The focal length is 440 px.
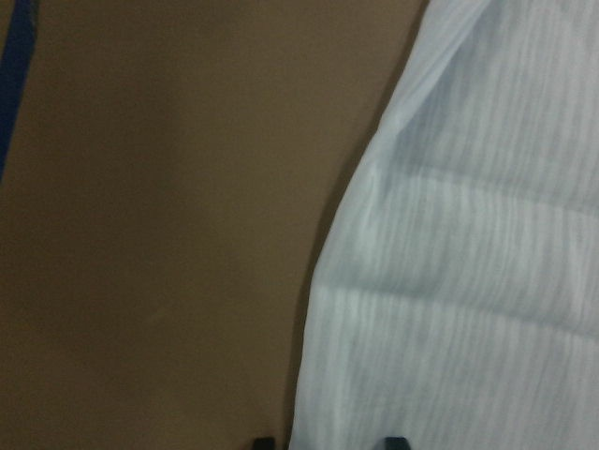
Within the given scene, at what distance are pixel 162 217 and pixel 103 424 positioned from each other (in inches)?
2.87

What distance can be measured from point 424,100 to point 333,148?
35mm

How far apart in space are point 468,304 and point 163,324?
0.338ft

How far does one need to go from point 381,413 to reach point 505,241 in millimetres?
71

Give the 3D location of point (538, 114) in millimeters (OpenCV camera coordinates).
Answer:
(81, -38, 148)

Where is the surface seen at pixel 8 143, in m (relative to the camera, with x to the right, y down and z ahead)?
(-0.098, -0.028, 0.146)

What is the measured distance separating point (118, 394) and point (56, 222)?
0.062 metres

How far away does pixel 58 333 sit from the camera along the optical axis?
14.7 cm

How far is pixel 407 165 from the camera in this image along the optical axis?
0.482 feet

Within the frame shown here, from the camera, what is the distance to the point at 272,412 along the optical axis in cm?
14.8

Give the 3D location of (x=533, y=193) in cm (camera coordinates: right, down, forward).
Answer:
(8.0, -1.2, 14.8)

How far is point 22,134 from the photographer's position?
14.6cm

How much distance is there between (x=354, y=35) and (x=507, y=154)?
0.066m

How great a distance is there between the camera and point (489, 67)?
147 millimetres

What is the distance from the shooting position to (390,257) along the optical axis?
145 millimetres

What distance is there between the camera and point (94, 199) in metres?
0.146

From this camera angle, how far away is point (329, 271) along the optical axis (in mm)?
144

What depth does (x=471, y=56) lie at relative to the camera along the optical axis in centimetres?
14.7
